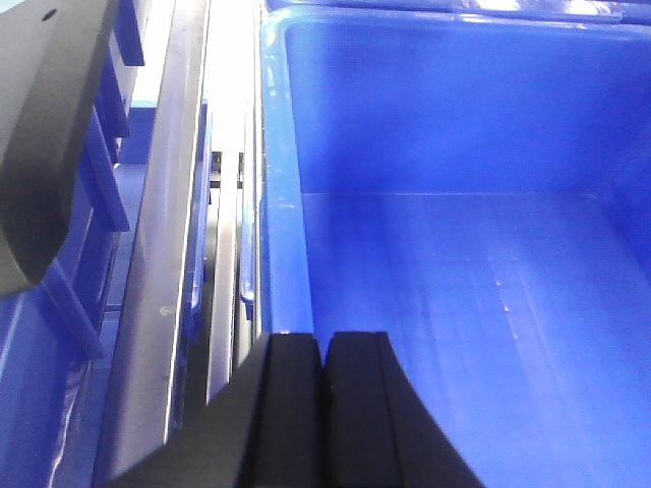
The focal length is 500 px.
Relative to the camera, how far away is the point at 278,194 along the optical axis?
23.9cm

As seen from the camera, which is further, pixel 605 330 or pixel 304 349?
pixel 605 330

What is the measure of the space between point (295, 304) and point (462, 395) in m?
0.199

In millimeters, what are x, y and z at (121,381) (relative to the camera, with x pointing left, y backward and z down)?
(109, -288, 92)

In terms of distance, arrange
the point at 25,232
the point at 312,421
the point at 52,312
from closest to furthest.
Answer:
the point at 312,421 → the point at 25,232 → the point at 52,312

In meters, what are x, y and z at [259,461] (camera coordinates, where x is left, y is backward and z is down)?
(0.008, -0.079, 0.037)

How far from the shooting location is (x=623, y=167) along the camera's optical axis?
445 mm

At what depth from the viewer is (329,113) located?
38.0 centimetres

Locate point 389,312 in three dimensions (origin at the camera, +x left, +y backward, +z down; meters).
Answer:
(-0.057, -0.381, 0.070)

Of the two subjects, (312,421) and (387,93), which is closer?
(312,421)

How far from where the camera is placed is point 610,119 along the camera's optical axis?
41.3cm

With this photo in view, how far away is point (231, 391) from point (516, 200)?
1.420ft

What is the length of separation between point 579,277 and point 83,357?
1.239ft

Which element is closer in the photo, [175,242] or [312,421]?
[312,421]

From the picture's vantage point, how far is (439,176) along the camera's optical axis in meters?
0.448

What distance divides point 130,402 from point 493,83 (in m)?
0.323

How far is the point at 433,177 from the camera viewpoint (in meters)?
0.447

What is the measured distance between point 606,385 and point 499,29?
0.859ft

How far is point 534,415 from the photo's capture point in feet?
1.122

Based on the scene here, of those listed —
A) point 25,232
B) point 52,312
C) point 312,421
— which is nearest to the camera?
point 312,421

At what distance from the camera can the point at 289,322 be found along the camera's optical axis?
19.8cm

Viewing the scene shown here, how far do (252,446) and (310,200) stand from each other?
371 mm

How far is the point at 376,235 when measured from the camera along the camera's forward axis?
1.407ft
